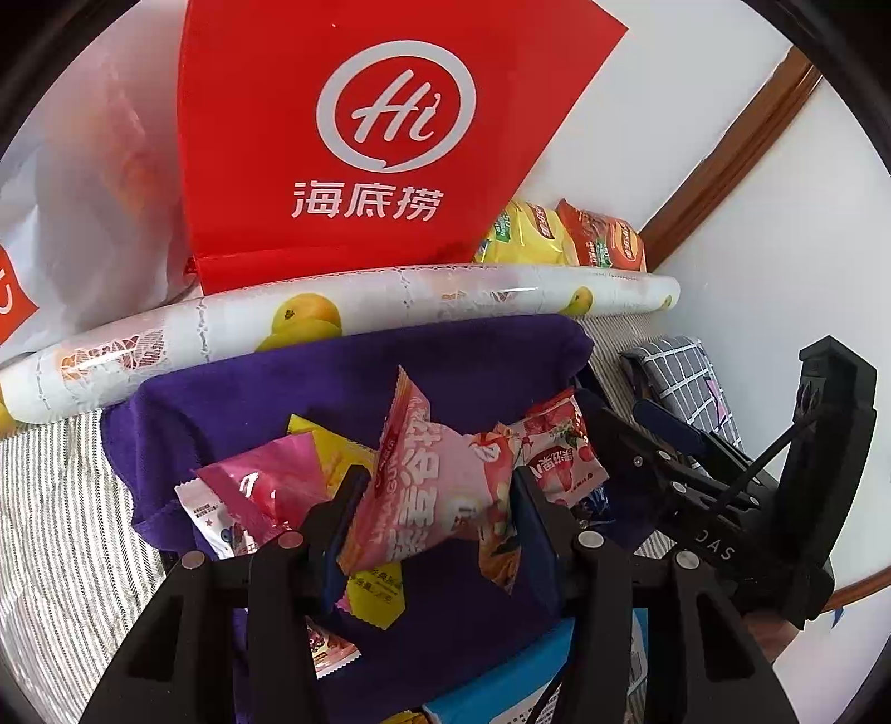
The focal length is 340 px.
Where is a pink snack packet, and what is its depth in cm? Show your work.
Location: (437, 478)
Edge pixels: (375, 471), (489, 508)
Span in pixels = sqrt((489 - 375)**2 + (508 - 471)**2) = 120 px
Real span ~ 3.6 cm
Distance = focal length * real span / span in pixels = 340 * 3.6 / 120 = 10.2 cm
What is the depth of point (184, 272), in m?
0.195
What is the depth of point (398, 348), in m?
0.220
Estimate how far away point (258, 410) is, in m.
0.181
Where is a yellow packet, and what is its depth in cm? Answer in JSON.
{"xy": [527, 232], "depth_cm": 31.9}
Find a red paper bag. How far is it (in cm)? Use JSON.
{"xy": [348, 134], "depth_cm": 13.7}
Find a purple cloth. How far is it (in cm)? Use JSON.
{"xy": [480, 373], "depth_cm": 25.8}
